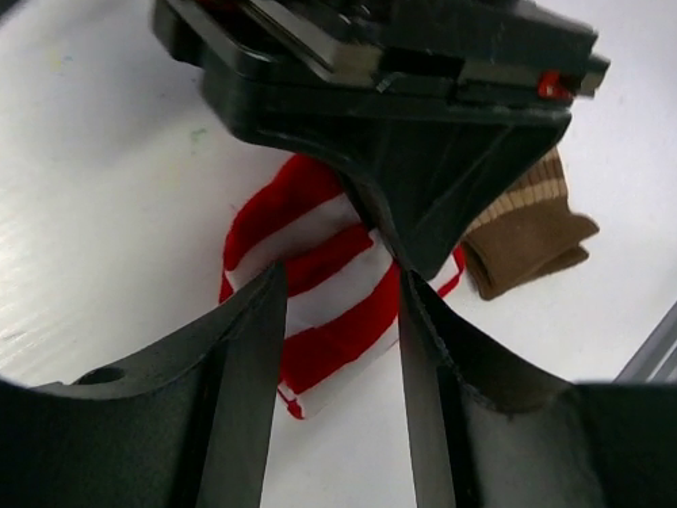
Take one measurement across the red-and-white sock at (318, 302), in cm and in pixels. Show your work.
Physical size ≈ 6.8 cm
Edges: (246, 205), (366, 366)
Apparent size = √((366 - 246)² + (366 - 205)²) = 201 px
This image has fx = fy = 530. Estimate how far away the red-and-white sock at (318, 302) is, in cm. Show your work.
Distance = focal length · physical size / apparent size = 530 · 6.8 / 201 = 17.9 cm
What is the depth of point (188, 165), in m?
0.191
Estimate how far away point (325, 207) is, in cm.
18.2
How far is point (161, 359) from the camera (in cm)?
8.3
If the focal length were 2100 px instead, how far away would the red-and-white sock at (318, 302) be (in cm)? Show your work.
Distance = focal length · physical size / apparent size = 2100 · 6.8 / 201 = 71.0 cm
